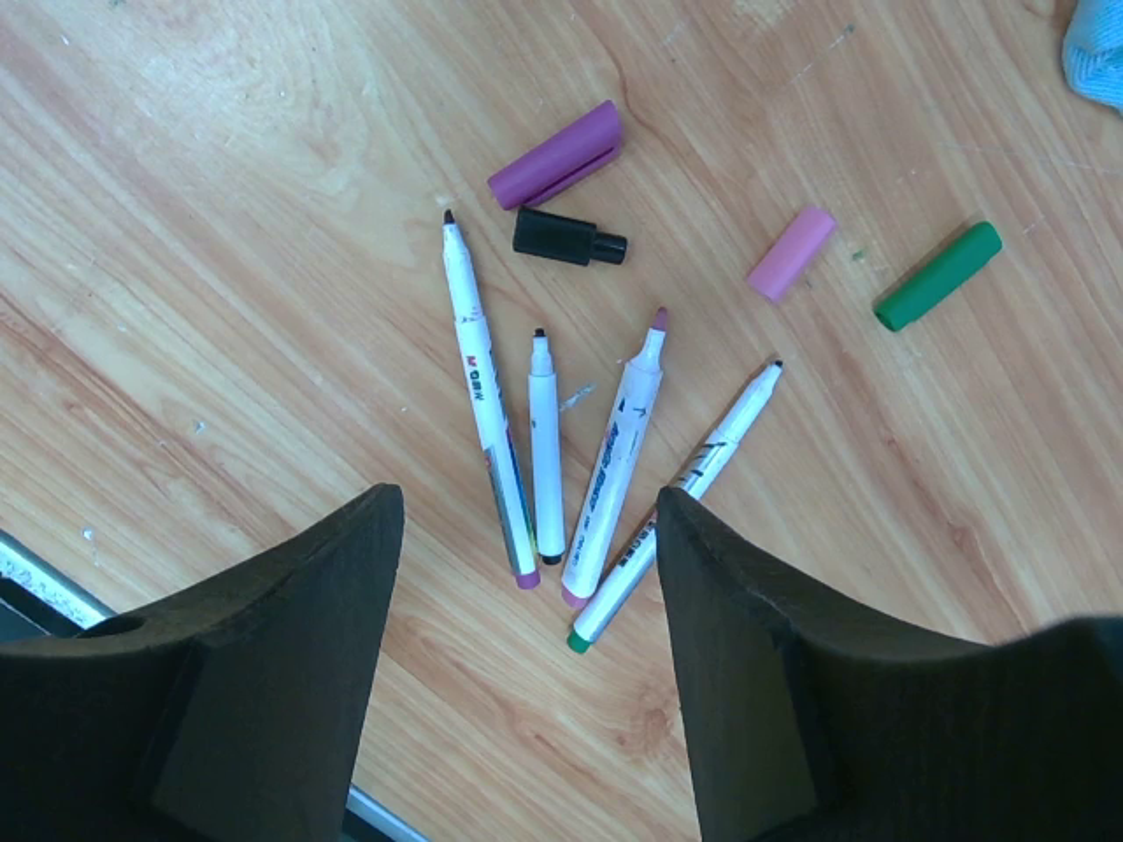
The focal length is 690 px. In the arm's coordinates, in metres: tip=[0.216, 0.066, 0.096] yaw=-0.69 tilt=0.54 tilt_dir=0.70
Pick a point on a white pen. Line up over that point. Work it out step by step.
White pen: at (474, 334)
Going straight down, the gripper lands at: (510, 390)
Error right in the picture ~ -0.011 m
Error up in the picture ~ 0.022 m
Picture right, in the arm's axes = (cos(yaw), sin(yaw)) = (cos(-0.69), sin(-0.69)) = (0.771, -0.637)
Picture up, in the arm's axes = (-sin(yaw), cos(yaw)) = (0.637, 0.771)
Move = error right * picture right + error up * picture up = -0.011 * (0.771, -0.637) + 0.022 * (0.637, 0.771) = (0.006, 0.024) m
Goal = tip + move = (0.216, 0.066) + (0.006, 0.024) = (0.222, 0.090) m
Length of the move = sqrt(0.006**2 + 0.024**2) = 0.025 m
Lined up to begin with (within 0.02 m)? 0.025 >= 0.02, so no
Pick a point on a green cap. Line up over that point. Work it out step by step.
Green cap: at (972, 249)
Going straight down, the gripper lands at: (510, 390)
Error right in the picture ~ 0.147 m
Error up in the picture ~ 0.046 m
Picture right, in the arm's axes = (cos(yaw), sin(yaw)) = (cos(-0.69), sin(-0.69)) = (0.771, -0.637)
Picture up, in the arm's axes = (-sin(yaw), cos(yaw)) = (0.637, 0.771)
Move = error right * picture right + error up * picture up = 0.147 * (0.771, -0.637) + 0.046 * (0.637, 0.771) = (0.143, -0.058) m
Goal = tip + move = (0.216, 0.066) + (0.143, -0.058) = (0.359, 0.008) m
Length of the move = sqrt(0.143**2 + (-0.058)**2) = 0.154 m
Lined up to begin with (within 0.02 m)? 0.154 >= 0.02, so no
